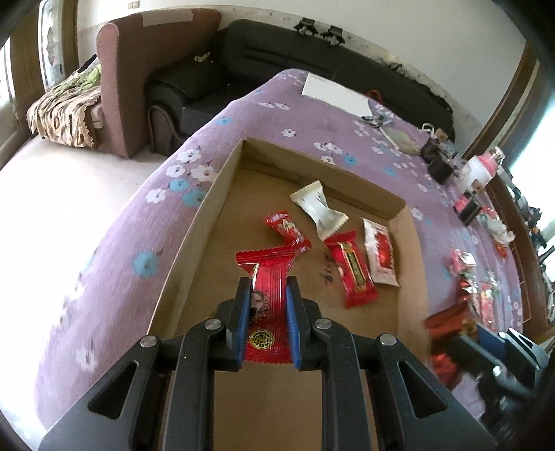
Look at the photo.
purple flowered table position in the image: <114, 243>
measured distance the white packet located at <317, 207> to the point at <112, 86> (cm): 118.4
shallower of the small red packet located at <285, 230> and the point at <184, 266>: point at <184, 266>
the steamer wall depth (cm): no steamer wall visible
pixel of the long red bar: <353, 269>
